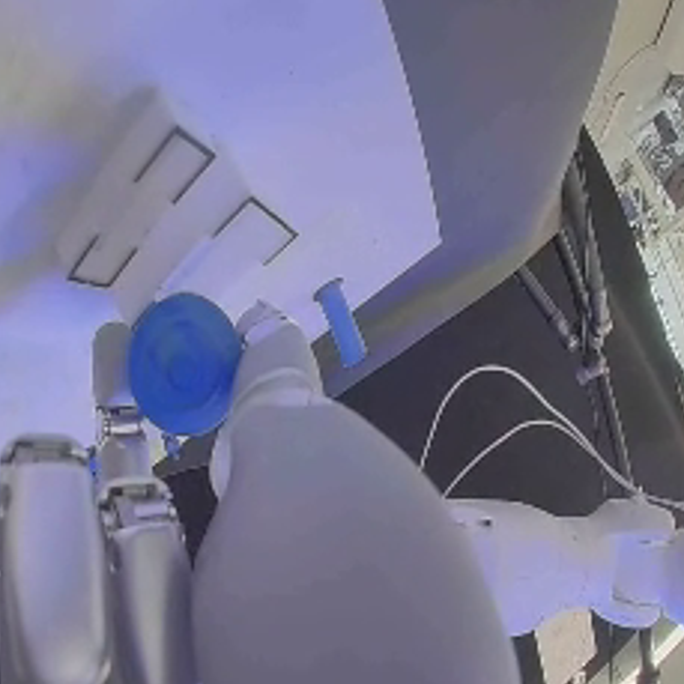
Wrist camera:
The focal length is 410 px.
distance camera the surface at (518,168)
roughly 30.8 cm
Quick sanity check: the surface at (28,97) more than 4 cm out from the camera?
yes
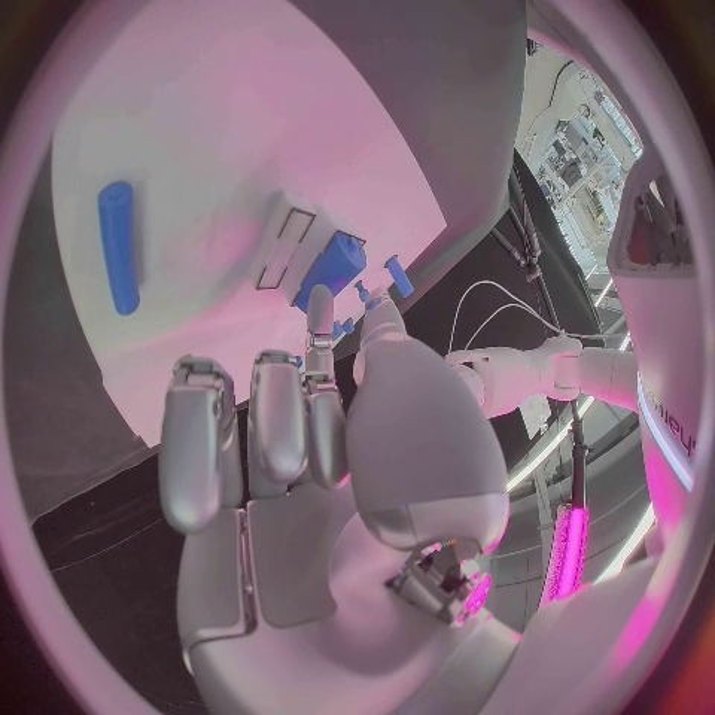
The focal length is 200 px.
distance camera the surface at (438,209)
roughly 21.2 cm
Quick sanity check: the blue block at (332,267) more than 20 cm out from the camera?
no
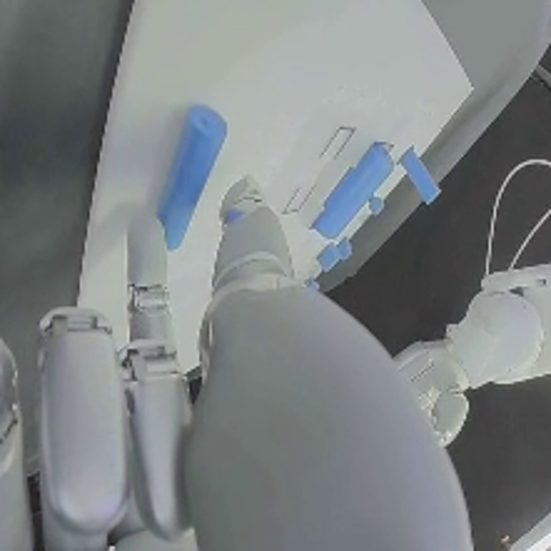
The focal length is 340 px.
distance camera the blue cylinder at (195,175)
roughly 11.0 cm
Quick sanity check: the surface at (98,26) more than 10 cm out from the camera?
no
